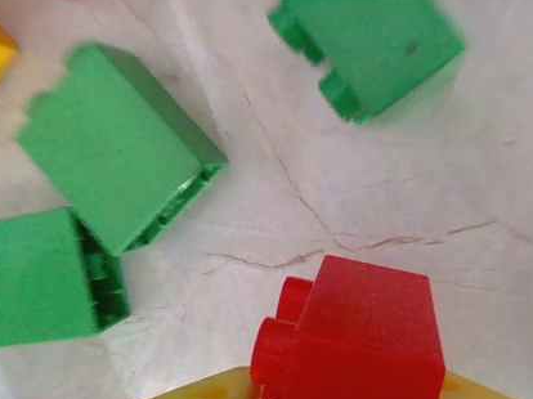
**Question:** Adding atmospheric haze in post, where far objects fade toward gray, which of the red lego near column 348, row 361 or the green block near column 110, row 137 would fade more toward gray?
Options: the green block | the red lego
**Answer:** the green block

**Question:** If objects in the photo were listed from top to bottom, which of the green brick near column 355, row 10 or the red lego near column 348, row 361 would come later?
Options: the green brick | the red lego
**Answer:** the red lego

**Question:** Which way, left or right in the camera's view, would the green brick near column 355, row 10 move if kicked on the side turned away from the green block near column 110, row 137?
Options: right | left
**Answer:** left

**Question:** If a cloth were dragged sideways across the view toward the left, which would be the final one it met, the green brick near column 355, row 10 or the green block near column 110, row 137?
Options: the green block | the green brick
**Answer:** the green block

